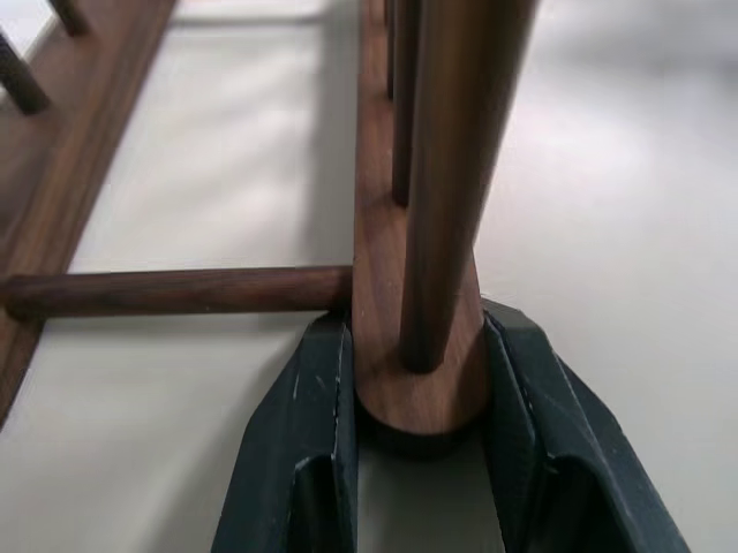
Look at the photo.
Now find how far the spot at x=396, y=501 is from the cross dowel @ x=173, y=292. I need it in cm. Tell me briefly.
The 3D distance between the cross dowel @ x=173, y=292 and the spot at x=396, y=501 comes to 6.1 cm.
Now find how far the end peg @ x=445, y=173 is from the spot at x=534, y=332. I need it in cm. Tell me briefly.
The 3D distance between the spot at x=534, y=332 and the end peg @ x=445, y=173 comes to 3.8 cm.
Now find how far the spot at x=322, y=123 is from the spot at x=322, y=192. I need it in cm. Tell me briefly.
The 3D distance between the spot at x=322, y=192 and the spot at x=322, y=123 comes to 3.1 cm.
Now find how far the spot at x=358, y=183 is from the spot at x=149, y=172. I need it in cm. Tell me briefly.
The 3D distance between the spot at x=149, y=172 and the spot at x=358, y=183 comes to 6.9 cm.
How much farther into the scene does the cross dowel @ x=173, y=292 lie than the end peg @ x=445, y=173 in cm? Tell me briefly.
The depth of the cross dowel @ x=173, y=292 exceeds that of the end peg @ x=445, y=173 by 4.4 cm.
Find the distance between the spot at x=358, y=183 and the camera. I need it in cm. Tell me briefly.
The spot at x=358, y=183 is at a depth of 10.7 cm.
